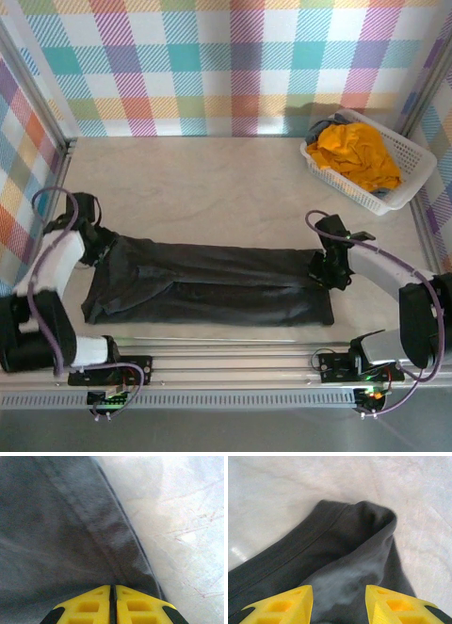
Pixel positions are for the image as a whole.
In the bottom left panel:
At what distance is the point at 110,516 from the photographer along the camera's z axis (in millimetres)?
78

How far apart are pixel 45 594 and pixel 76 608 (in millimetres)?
55

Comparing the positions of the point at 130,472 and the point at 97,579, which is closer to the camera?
the point at 130,472

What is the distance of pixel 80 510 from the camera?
77mm

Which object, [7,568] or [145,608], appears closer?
[145,608]

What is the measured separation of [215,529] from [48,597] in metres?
0.125

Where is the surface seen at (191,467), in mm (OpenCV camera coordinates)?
(42, -38, 71)

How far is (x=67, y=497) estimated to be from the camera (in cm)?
7.5

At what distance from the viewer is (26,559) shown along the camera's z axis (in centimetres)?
9.6

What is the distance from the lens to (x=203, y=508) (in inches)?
3.04

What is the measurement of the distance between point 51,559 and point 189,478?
9.7cm

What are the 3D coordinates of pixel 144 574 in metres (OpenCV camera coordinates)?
(0.022, 0.022, 0.089)

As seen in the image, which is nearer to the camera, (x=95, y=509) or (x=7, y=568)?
(x=95, y=509)

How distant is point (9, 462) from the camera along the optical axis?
7.2 centimetres

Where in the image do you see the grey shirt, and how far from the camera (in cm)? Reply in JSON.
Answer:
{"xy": [70, 526], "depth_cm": 8.3}

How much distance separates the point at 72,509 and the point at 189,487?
6.6 centimetres

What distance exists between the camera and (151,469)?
0.242ft

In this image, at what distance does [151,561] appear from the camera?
0.095 meters
